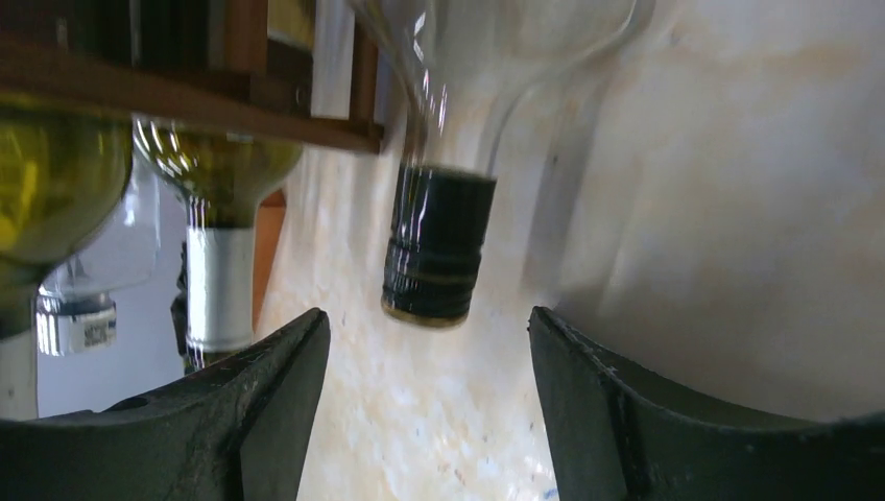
Does the wine bottle at column 66, row 148 appear on the left or right relative to the tool tip?
A. right B. left
Answer: B
Looking down the gripper's axis, how far ahead of the tips is the wine bottle at column 66, row 148?
Answer: 0.4 inches
